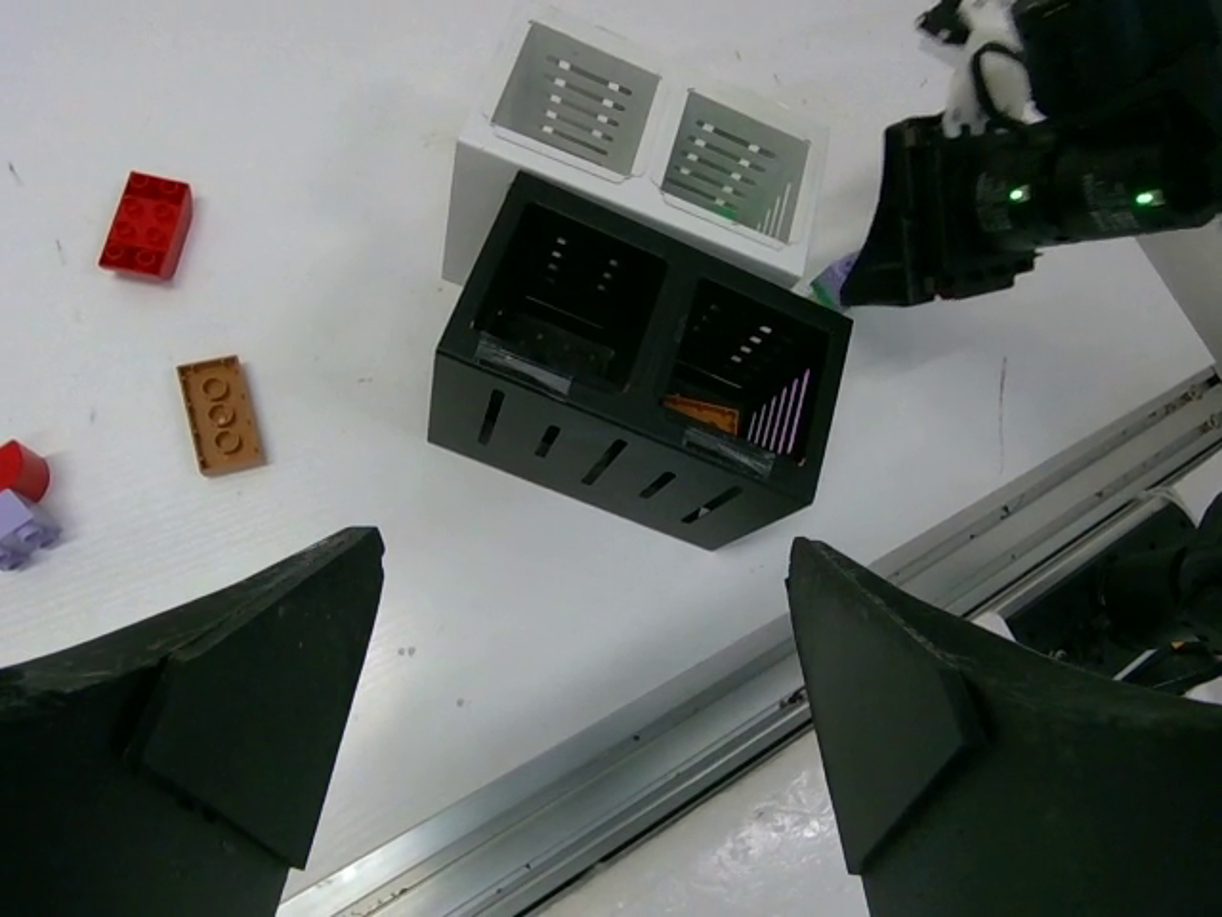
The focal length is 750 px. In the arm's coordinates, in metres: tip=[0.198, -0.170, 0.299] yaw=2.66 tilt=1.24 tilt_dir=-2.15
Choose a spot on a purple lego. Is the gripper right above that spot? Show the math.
Purple lego: at (27, 530)
Spot straight below the gripper: (457, 664)
Error right in the picture ~ -0.210 m
Error up in the picture ~ 0.052 m
Picture right, in the arm's axes = (cos(yaw), sin(yaw)) = (cos(2.66), sin(2.66)) = (-0.886, 0.463)
Picture up, in the arm's axes = (-sin(yaw), cos(yaw)) = (-0.463, -0.886)
Move = error right * picture right + error up * picture up = -0.210 * (-0.886, 0.463) + 0.052 * (-0.463, -0.886) = (0.162, -0.143) m
Target = tip + move = (0.198, -0.170) + (0.162, -0.143) = (0.360, -0.313) m
Length of the move = sqrt(0.162**2 + (-0.143)**2) = 0.216 m
Lined up (within 0.02 m)? 0.216 >= 0.02, so no
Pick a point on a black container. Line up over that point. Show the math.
Black container: at (592, 319)
Spot straight below the gripper: (457, 664)
Error right in the picture ~ 0.058 m
Error up in the picture ~ 0.194 m
Picture right, in the arm's axes = (cos(yaw), sin(yaw)) = (cos(2.66), sin(2.66)) = (-0.886, 0.463)
Picture up, in the arm's axes = (-sin(yaw), cos(yaw)) = (-0.463, -0.886)
Move = error right * picture right + error up * picture up = 0.058 * (-0.886, 0.463) + 0.194 * (-0.463, -0.886) = (-0.141, -0.145) m
Target = tip + move = (0.198, -0.170) + (-0.141, -0.145) = (0.057, -0.315) m
Length of the move = sqrt((-0.141)**2 + (-0.145)**2) = 0.202 m
Lined up already (within 0.02 m)? 0.202 >= 0.02, so no
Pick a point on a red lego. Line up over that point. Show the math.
Red lego: at (149, 224)
Spot straight below the gripper: (457, 664)
Error right in the picture ~ -0.193 m
Error up in the picture ~ 0.232 m
Picture right, in the arm's axes = (cos(yaw), sin(yaw)) = (cos(2.66), sin(2.66)) = (-0.886, 0.463)
Picture up, in the arm's axes = (-sin(yaw), cos(yaw)) = (-0.463, -0.886)
Move = error right * picture right + error up * picture up = -0.193 * (-0.886, 0.463) + 0.232 * (-0.463, -0.886) = (0.064, -0.295) m
Target = tip + move = (0.198, -0.170) + (0.064, -0.295) = (0.262, -0.465) m
Length of the move = sqrt(0.064**2 + (-0.295)**2) = 0.302 m
Lined up already (within 0.02 m)? 0.302 >= 0.02, so no
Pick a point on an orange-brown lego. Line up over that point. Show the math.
Orange-brown lego: at (226, 440)
Spot straight below the gripper: (457, 664)
Error right in the picture ~ -0.136 m
Error up in the picture ~ 0.113 m
Picture right, in the arm's axes = (cos(yaw), sin(yaw)) = (cos(2.66), sin(2.66)) = (-0.886, 0.463)
Picture up, in the arm's axes = (-sin(yaw), cos(yaw)) = (-0.463, -0.886)
Move = error right * picture right + error up * picture up = -0.136 * (-0.886, 0.463) + 0.113 * (-0.463, -0.886) = (0.068, -0.163) m
Target = tip + move = (0.198, -0.170) + (0.068, -0.163) = (0.266, -0.333) m
Length of the move = sqrt(0.068**2 + (-0.163)**2) = 0.177 m
Lined up already (within 0.02 m)? 0.177 >= 0.02, so no
